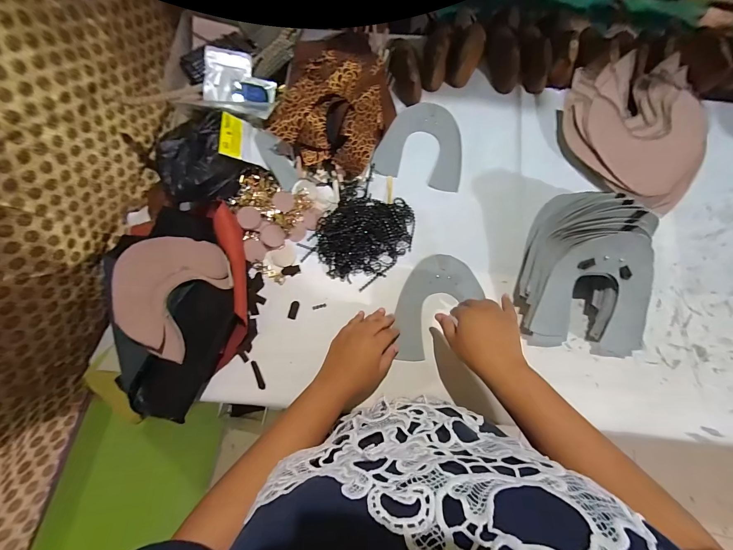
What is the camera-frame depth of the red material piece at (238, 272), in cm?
45.3
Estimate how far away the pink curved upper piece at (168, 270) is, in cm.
46.9
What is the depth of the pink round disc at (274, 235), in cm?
48.9
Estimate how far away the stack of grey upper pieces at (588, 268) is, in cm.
43.4
